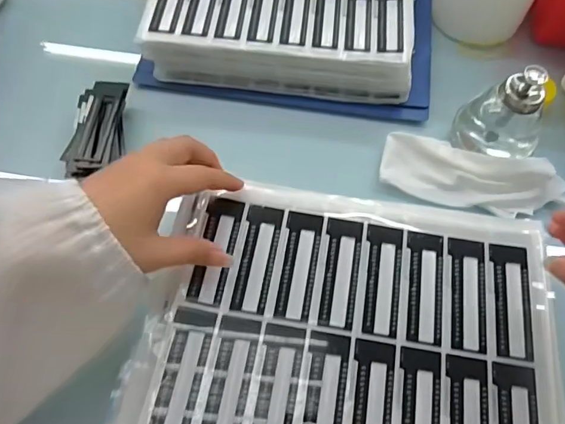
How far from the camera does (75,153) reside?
1.404 ft

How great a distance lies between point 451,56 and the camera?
1.696 ft

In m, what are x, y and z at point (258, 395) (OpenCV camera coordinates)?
(-0.015, 0.123, 0.318)

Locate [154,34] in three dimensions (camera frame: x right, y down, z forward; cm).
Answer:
(-12.3, -17.2, 45.0)

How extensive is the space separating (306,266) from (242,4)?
0.286 metres

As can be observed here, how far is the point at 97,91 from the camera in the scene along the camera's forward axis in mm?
450

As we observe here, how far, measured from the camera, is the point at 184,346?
1.080 feet

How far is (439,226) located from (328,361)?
14.0cm

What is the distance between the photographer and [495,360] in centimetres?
32.5

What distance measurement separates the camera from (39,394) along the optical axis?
11.89 inches

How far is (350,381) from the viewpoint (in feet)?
1.051

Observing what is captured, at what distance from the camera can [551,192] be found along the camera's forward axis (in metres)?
0.423

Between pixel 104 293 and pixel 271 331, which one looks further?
pixel 271 331

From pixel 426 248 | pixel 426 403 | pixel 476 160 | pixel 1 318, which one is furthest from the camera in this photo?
pixel 476 160

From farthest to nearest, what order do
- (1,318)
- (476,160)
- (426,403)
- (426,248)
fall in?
(476,160)
(426,248)
(426,403)
(1,318)

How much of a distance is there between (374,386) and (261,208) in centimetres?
15.6

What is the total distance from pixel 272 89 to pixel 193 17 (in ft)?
0.349

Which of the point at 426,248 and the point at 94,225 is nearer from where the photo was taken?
the point at 94,225

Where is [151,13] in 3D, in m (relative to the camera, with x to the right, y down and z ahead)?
(-0.131, -0.200, 0.464)

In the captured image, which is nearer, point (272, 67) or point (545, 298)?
point (545, 298)

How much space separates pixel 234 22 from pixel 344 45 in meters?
0.113

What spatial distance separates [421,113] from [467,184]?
0.313 feet

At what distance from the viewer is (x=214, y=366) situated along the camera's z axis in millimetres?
326
